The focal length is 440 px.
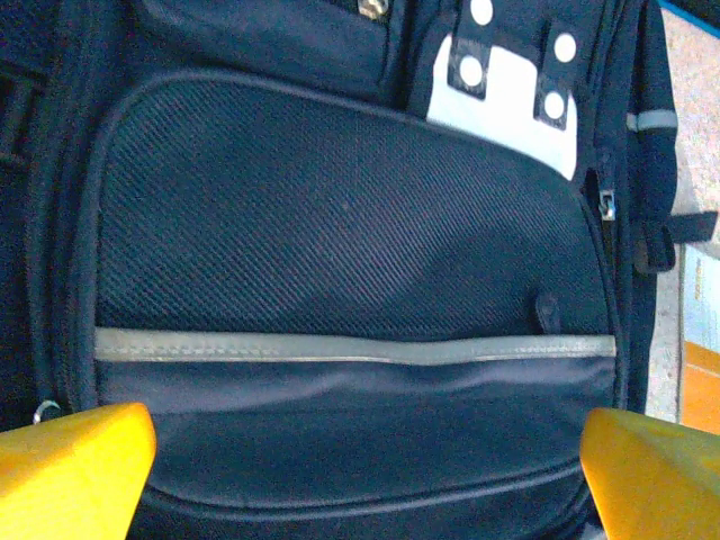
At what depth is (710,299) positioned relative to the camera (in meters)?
0.342

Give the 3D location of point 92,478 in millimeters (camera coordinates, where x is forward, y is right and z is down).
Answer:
(75, -46, 36)

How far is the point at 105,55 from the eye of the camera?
0.158 m

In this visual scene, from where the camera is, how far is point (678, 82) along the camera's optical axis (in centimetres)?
38.1

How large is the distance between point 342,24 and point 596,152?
0.166 m

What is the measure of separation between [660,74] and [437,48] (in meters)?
0.194

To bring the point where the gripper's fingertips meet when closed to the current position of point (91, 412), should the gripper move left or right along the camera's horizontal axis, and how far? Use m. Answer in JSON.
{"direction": "left", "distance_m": 0.054}

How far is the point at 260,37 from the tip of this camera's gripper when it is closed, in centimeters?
15.4

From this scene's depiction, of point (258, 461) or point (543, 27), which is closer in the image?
point (258, 461)

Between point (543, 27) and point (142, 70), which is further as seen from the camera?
point (543, 27)

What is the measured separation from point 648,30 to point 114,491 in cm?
39.2

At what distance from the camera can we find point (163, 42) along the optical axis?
6.46 inches

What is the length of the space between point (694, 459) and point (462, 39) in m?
0.208

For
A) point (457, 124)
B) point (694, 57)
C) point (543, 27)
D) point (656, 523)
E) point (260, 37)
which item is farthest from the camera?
point (694, 57)

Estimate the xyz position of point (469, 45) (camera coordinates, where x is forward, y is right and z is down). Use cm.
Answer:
(21.9, 5.5, -11.3)

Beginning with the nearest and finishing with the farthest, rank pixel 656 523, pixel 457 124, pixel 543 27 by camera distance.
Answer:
pixel 656 523 → pixel 457 124 → pixel 543 27

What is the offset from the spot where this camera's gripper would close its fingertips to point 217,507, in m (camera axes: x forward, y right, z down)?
(0.044, -0.046, 0.041)

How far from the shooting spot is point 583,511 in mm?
197

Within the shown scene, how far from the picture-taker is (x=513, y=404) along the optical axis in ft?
0.605

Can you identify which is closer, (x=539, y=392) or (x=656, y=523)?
(x=656, y=523)

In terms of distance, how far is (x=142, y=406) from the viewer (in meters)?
0.091

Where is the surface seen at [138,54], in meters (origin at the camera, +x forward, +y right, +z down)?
(0.162, -0.083, -0.081)

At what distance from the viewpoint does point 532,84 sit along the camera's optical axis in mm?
234

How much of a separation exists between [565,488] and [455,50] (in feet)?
0.691

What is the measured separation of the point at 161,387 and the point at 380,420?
7.8 cm

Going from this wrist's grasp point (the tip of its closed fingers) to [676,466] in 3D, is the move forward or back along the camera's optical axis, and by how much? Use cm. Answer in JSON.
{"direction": "back", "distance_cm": 2.7}

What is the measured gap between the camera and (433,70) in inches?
8.16
